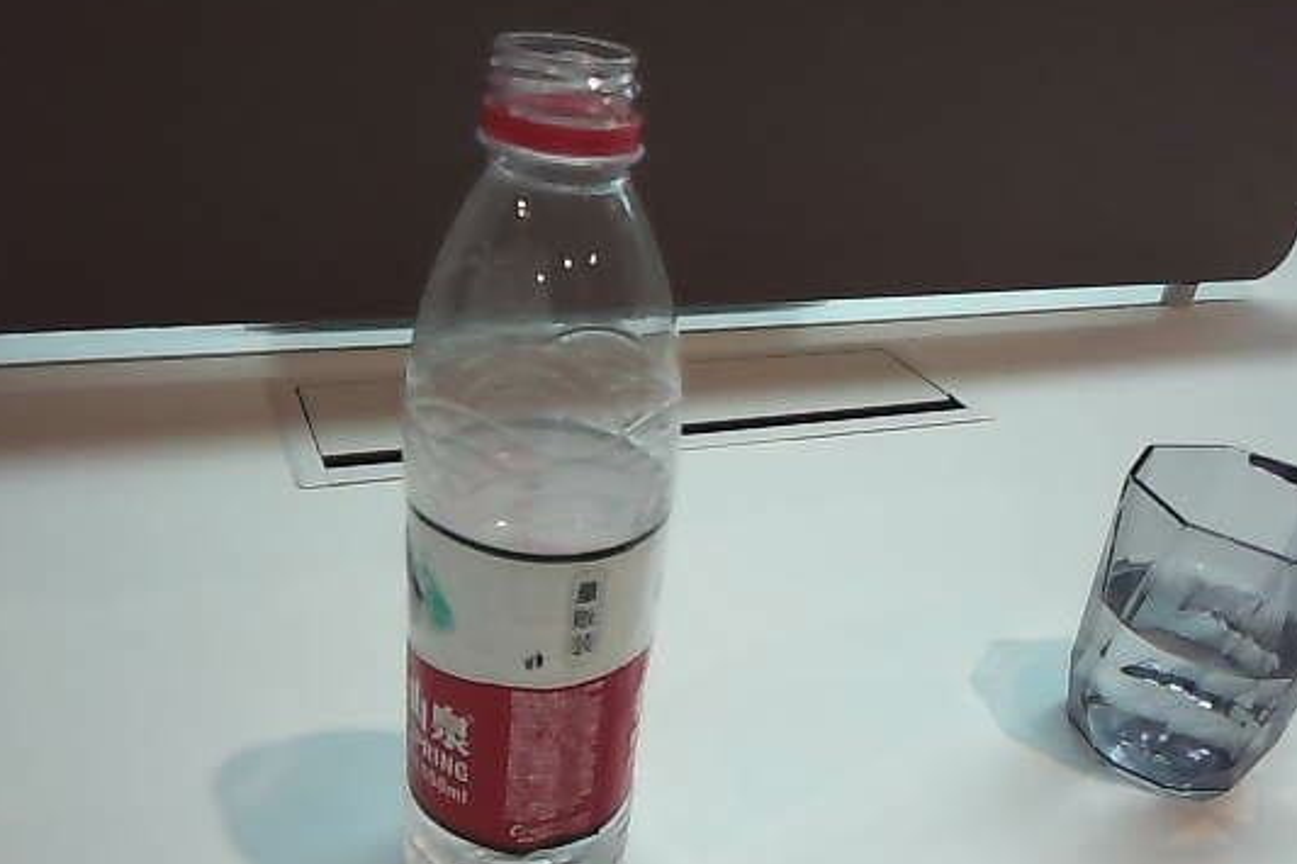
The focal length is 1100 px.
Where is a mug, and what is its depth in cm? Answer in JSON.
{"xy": [1215, 619], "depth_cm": 35.4}
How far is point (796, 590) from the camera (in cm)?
47.8
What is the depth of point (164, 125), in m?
0.531
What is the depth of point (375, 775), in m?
0.355
